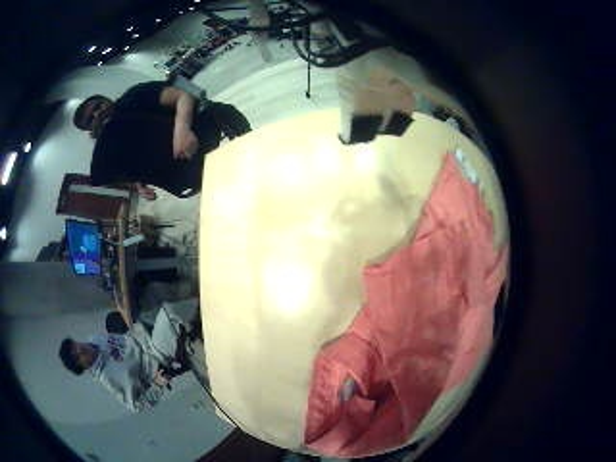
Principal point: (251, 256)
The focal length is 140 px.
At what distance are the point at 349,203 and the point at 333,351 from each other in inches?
6.80

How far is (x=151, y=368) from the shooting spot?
680 mm

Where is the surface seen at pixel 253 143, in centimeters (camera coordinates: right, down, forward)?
(0.2, -19.9, 21.2)

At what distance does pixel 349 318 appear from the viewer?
0.474ft

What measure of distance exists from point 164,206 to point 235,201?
7.775 ft

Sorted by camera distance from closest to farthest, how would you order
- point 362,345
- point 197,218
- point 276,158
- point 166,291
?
point 362,345 < point 276,158 < point 166,291 < point 197,218

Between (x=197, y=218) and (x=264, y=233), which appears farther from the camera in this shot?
(x=197, y=218)

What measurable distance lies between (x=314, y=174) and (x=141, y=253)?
6.376 ft

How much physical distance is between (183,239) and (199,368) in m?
1.75

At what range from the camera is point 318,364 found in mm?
142

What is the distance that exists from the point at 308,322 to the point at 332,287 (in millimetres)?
56

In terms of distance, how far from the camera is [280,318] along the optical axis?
0.645 ft

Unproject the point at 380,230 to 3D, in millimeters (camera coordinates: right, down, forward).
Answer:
(142, -29, 125)

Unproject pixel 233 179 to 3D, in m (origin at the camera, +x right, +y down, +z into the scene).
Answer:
(-0.032, -0.136, 0.237)

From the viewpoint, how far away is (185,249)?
1646 millimetres

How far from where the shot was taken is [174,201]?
1.85m

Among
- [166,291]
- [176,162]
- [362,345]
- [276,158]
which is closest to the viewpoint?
[362,345]

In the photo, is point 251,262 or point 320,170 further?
point 251,262

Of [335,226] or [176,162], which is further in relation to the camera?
[176,162]

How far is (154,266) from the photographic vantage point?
86.2 cm

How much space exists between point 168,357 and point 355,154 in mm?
1286

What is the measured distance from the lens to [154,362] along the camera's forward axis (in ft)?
2.34

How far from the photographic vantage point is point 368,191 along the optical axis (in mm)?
128
